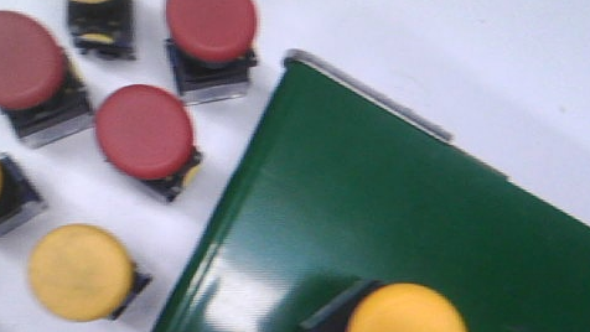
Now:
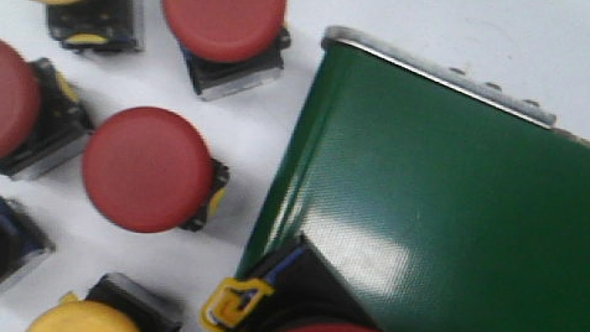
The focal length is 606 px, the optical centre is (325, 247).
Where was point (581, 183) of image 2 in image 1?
[466, 185]
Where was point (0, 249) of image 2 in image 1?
[9, 191]
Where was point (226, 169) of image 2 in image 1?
[199, 153]
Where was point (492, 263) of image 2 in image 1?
[398, 235]
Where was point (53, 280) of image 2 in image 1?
[40, 233]
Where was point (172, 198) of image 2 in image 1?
[163, 154]
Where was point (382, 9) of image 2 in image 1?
[332, 54]
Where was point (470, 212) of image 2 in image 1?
[384, 195]
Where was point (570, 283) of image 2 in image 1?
[454, 257]
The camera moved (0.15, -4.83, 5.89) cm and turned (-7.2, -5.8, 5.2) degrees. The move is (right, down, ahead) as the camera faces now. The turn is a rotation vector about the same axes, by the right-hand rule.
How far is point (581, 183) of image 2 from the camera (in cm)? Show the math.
Same point in image 1: (466, 185)
Lens distortion: small
With the camera's turn undone = (466, 185) rotated by (7.2, 5.8, -5.2) degrees = (526, 87)
Disparity in y = 87 - 183 = -96 px
Pixels from centre = 87 - 247 = -160 px
Depth = (focal length * move down - pixels from centre * move ahead) / disparity = (606 * (-4.83) - (-160) * 5.89) / (-96) = (-2926.98 - (-942.4)) / (-96) = -1984.58 / (-96) = 20.7 cm
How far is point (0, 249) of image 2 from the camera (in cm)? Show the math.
Same point in image 1: (9, 191)
Lens distortion: small
With the camera's turn undone = (9, 191) rotated by (7.2, 5.8, -5.2) degrees = (72, 143)
Disparity in y = 143 - 249 = -106 px
Pixels from centre = 143 - 247 = -104 px
Depth = (focal length * move down - pixels from centre * move ahead) / disparity = (606 * (-4.83) - (-104) * 5.89) / (-106) = (-2926.98 - (-612.56)) / (-106) = -2314.42 / (-106) = 21.8 cm
